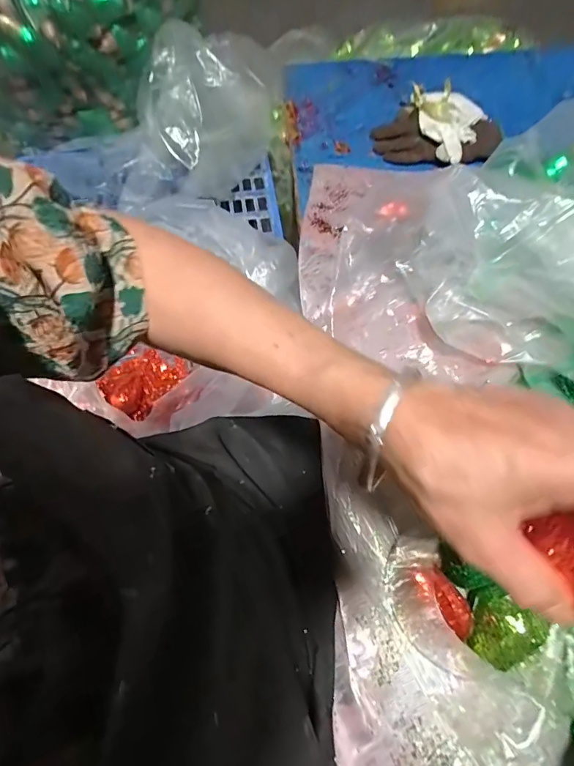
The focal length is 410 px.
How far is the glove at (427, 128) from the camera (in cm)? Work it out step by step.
Edges: (369, 135), (502, 135)
Real size ≈ 19.8 cm
Size in the image = 502 − 369 = 133 px
Depth = focal length × real size / size in the image = 410 × 19.8 / 133 = 61.0 cm
